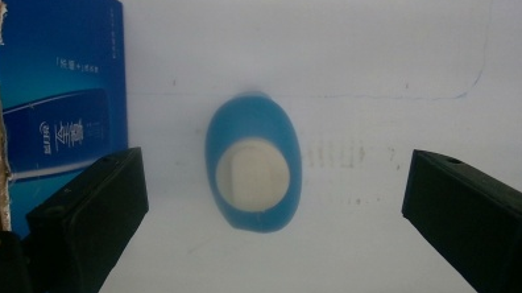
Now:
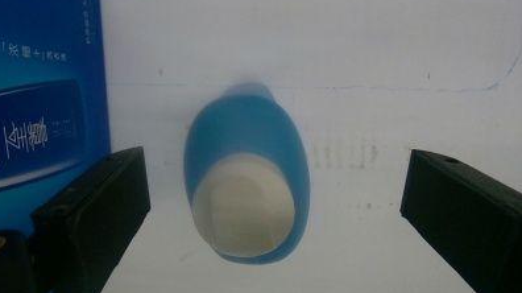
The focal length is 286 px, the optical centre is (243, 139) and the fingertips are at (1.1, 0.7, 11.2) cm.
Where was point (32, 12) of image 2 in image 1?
[75, 32]
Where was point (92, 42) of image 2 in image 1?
[117, 57]
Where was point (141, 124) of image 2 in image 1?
[156, 129]
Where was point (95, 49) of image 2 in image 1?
[119, 63]
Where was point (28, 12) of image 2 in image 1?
[73, 32]
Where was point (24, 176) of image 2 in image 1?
[68, 166]
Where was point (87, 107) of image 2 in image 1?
[112, 113]
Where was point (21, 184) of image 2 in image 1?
[66, 172]
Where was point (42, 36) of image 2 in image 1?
[81, 52]
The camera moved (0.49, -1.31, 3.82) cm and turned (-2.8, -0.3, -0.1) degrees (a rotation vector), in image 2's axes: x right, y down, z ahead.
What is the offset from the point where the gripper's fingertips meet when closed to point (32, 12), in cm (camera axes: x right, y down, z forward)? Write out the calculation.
Same point in image 1: (75, 32)
Lens distortion: small
With the camera's turn undone = (75, 32) rotated by (2.8, 0.3, 0.1) degrees = (74, 16)
Disparity in x = 74 − 32 = 42 px
Pixels from centre = 74 − 243 = -169 px
Depth = (focal length × move right − pixels from centre × move ahead) / disparity = (286 × 0.49 − (-169) × 3.82) / 42 = (140.14 − (-645.58)) / 42 = 785.72 / 42 = 18.7 cm
Right of the camera ≈ -14.0 cm
Down from the camera ≈ -8.4 cm
From the fingertips = (right, down, depth) − fingertips = (-14.0, -8.4, 18.7) − (1.1, 0.7, 11.2) = (-15.1, -9.1, 7.5) cm
If I closed now, would that point be between the fingertips? no
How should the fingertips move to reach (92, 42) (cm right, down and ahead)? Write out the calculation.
Same point in image 1: (117, 57)
Lens distortion: small
With the camera's turn undone = (117, 57) rotated by (2.8, 0.3, 0.1) degrees = (117, 42)
Disparity in x = 117 − 92 = 25 px
Pixels from centre = 117 − 243 = -126 px
Depth = (focal length × move right − pixels from centre × move ahead) / disparity = (286 × 0.49 − (-126) × 3.82) / 25 = (140.14 − (-481.32)) / 25 = 621.46 / 25 = 24.9 cm
Right of the camera = (x − centre x) × depth / focal length = (92 − 243) × 24.9 / 286 = -13.1 cm
Down from the camera = (y − centre y) × depth / focal length = (42 − 139) × 24.9 / 286 = -8.4 cm
From the fingertips = (right, down, depth) − fingertips = (-13.1, -8.4, 24.9) − (1.1, 0.7, 11.2) = (-14.2, -9.1, 13.7) cm
If I closed now, would that point be between the fingertips? no
